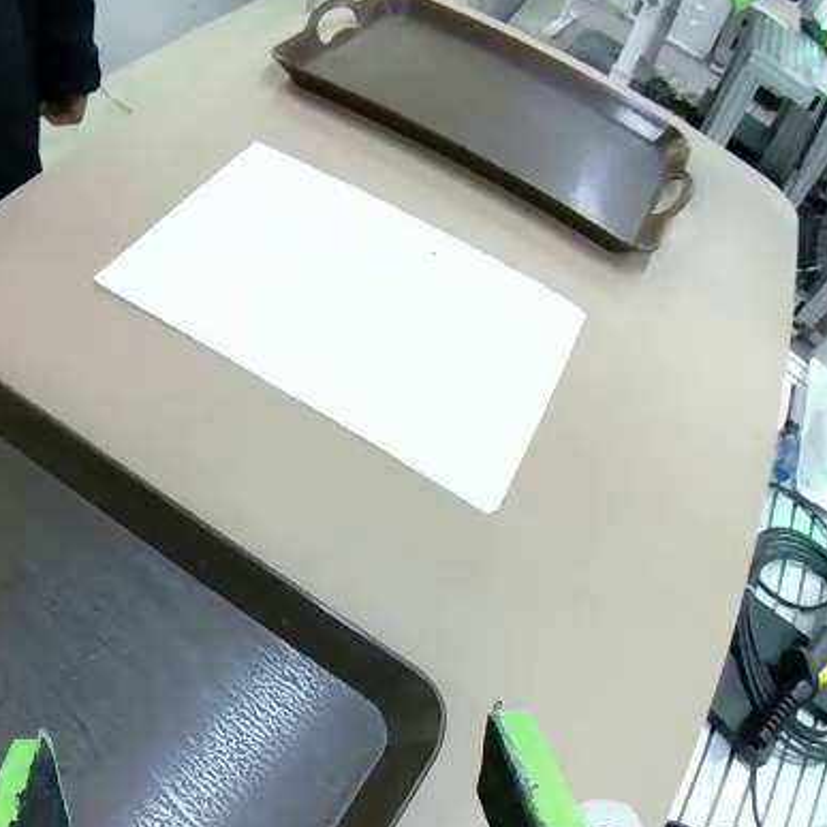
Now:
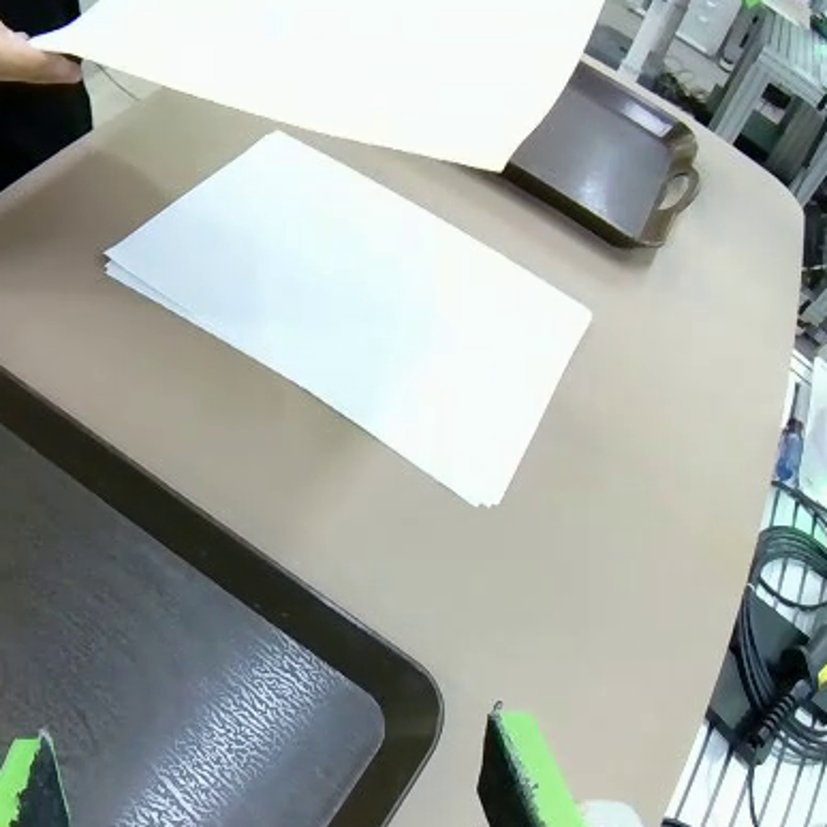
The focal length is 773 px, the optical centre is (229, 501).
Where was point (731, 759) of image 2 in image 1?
[734, 761]
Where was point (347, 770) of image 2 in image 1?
[349, 777]
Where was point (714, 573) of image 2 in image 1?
[715, 573]
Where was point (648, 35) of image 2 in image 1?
[639, 40]
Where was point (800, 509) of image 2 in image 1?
[798, 510]
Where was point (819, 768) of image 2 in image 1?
[821, 768]
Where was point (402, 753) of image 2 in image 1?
[405, 760]
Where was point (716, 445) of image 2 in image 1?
[714, 447]
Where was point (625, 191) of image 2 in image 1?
[618, 196]
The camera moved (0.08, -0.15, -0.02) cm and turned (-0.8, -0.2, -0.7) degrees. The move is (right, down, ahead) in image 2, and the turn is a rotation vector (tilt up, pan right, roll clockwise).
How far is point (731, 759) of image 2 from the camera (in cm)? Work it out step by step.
Match in image 1: (734, 761)
Lens distortion: too large to triangulate
Estimated depth: about 53.1 cm
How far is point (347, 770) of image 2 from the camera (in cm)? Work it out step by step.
Match in image 1: (349, 777)
Lens distortion: too large to triangulate
Estimated depth: about 36.3 cm
